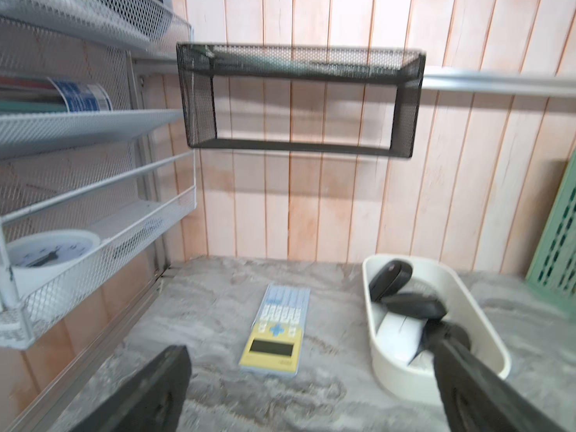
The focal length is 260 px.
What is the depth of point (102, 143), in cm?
41.0
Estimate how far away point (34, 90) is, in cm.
26.8
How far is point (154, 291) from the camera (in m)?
0.505
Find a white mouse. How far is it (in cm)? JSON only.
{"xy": [400, 330], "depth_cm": 38.7}
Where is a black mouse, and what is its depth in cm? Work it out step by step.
Position in the image: (390, 280)
Opposite edges: (370, 297), (408, 262)
Size in the image = √((408 - 370)² + (297 - 262)²) = 52 px
Real size ≈ 8.9 cm
Depth = focal length × real size / size in the image = 260 × 8.9 / 52 = 44.5 cm
